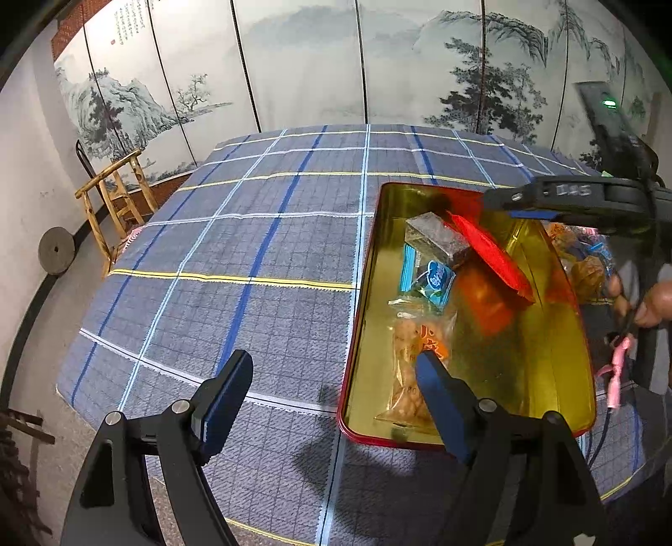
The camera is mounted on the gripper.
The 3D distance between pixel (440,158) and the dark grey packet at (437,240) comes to 26.9 cm.
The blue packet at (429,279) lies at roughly 20.1 cm from the camera.
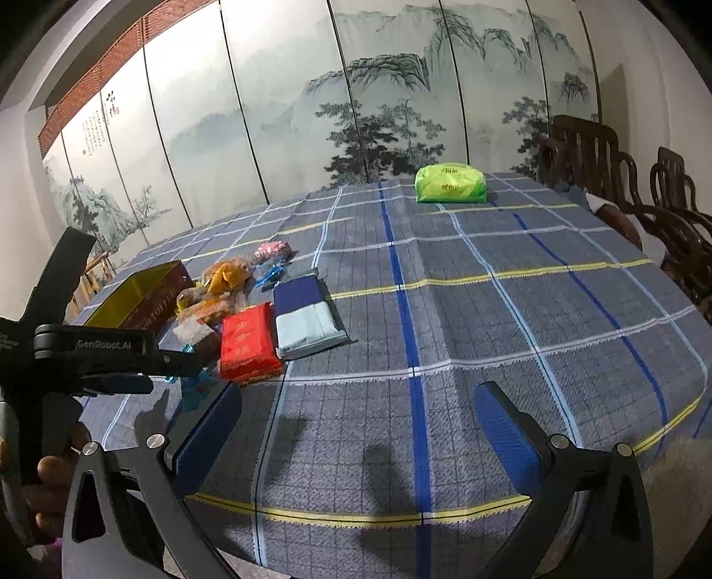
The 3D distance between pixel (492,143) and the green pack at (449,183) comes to 93.2 cm.
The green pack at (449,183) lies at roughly 45.0 cm from the camera.
